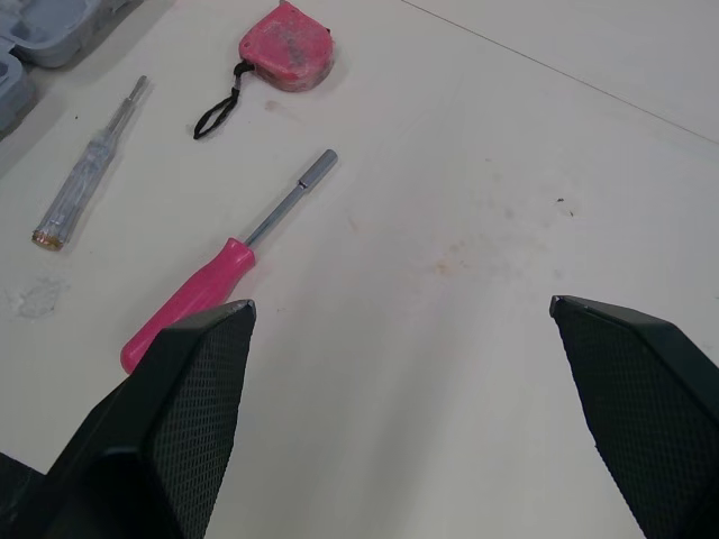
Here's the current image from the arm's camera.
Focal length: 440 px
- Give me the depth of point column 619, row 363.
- Estimated at 7.6 centimeters.
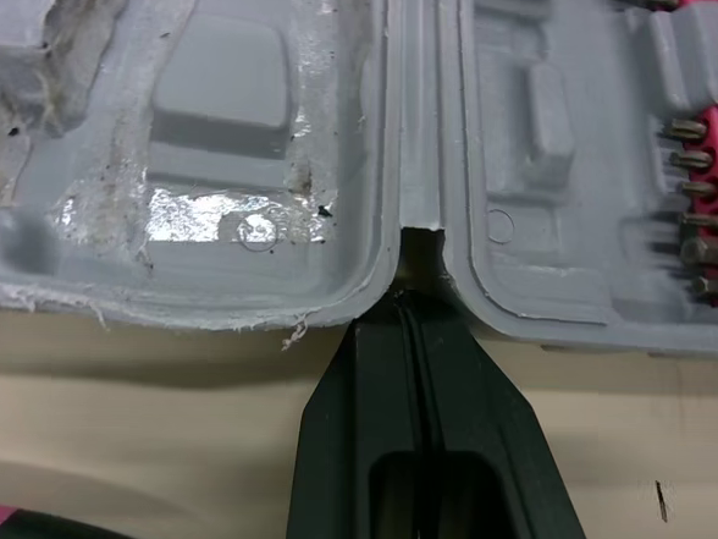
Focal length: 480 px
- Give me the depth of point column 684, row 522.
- Estimated at 10.6 centimeters.
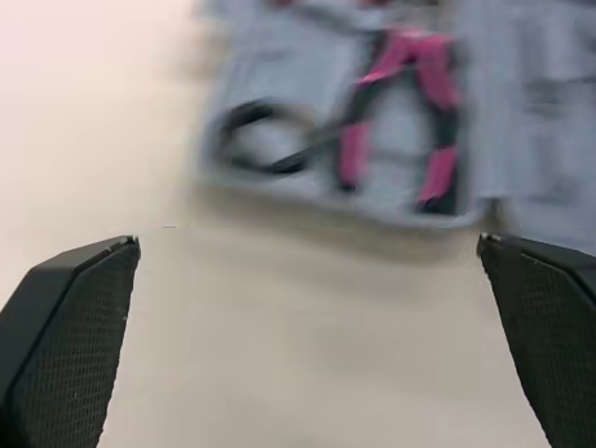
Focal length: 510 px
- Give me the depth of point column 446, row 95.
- Estimated at 24.3 centimeters.
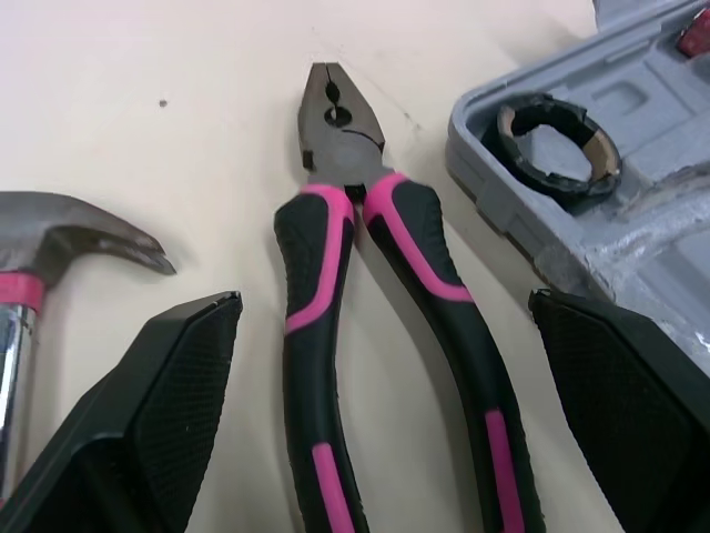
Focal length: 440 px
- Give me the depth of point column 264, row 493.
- Estimated at 10.2 centimeters.
